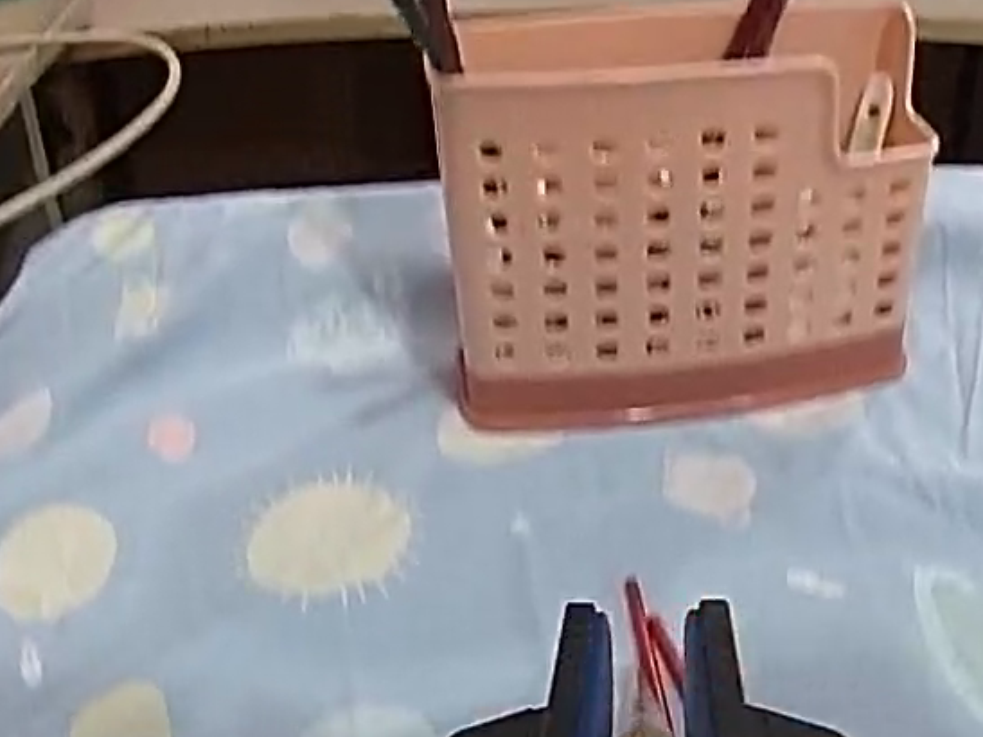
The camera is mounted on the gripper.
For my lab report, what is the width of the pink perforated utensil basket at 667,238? 18.1 cm
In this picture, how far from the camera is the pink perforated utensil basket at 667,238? 39.5 cm
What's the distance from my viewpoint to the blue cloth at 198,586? 35.6 cm
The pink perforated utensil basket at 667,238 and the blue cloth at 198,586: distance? 20.8 cm
